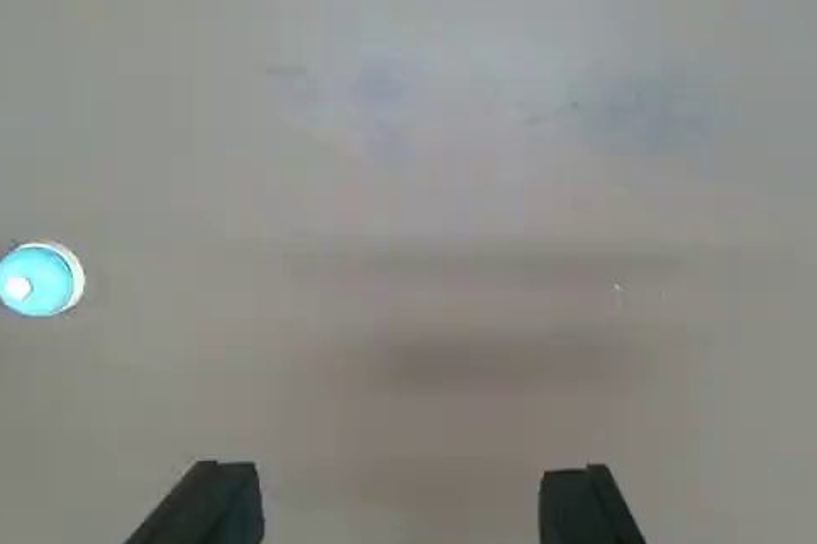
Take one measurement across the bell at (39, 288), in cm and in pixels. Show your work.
True size ≈ 6.1 cm
Edges: (39, 243), (39, 316)
Size in the image = 316 − 243 = 73 px
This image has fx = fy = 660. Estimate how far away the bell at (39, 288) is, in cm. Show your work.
Distance from the camera = focal length × true size ÷ size in the image = 660 × 6.1 ÷ 73 = 55.2 cm
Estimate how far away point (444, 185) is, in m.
0.54
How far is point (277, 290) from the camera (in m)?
0.56
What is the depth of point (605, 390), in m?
0.58
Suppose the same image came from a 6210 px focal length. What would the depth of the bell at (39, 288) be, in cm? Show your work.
Distance from the camera = focal length × true size ÷ size in the image = 6210 × 6.1 ÷ 73 = 518.9 cm
